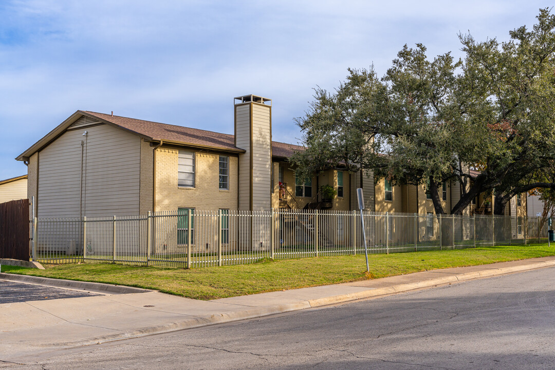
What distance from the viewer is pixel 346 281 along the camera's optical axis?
1537 centimetres

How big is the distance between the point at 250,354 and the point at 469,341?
3.07 meters

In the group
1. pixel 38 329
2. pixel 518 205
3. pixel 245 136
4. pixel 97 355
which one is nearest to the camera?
pixel 97 355

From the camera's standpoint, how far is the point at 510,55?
30.3 m

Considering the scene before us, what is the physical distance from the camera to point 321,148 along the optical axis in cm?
3030

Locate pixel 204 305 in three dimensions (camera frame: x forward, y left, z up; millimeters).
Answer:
(11367, 1590, -2616)

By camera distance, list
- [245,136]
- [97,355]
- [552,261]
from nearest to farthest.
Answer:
[97,355]
[552,261]
[245,136]

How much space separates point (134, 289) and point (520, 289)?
9829mm

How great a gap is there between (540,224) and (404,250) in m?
18.5

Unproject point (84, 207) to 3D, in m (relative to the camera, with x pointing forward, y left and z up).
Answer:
(27.19, 10.02, -1.16)

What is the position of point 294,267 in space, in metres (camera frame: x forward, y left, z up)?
(17.69, -0.58, -2.79)

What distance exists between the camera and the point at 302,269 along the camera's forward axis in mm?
17312

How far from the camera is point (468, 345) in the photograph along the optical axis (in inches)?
278

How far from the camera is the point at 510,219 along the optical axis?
115 feet

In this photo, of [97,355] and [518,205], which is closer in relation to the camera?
[97,355]

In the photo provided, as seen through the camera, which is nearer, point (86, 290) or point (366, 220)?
point (86, 290)

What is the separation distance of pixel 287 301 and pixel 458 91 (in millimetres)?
22882

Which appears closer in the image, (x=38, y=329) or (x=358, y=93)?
(x=38, y=329)

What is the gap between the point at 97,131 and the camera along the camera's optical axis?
2708 cm

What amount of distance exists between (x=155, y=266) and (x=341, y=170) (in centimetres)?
2003

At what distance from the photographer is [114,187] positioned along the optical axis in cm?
2595

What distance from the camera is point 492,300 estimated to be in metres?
11.3

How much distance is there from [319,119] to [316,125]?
0.74 meters
